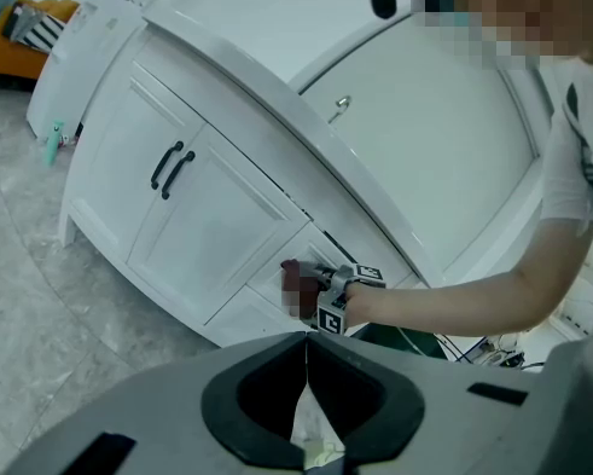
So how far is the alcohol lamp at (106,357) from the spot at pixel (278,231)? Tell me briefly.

The camera can't see the alcohol lamp from here.

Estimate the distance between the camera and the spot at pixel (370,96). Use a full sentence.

The estimated depth of the spot at pixel (370,96) from the camera is 0.789 m.

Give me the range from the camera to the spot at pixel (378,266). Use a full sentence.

In camera coordinates, the spot at pixel (378,266) has a depth of 0.409 m.

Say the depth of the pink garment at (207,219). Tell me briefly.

There isn't a pink garment in this view.

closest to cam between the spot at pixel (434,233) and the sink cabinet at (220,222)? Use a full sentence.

In this photo, of the spot at pixel (434,233) and the sink cabinet at (220,222), the one closer to the camera is the sink cabinet at (220,222).

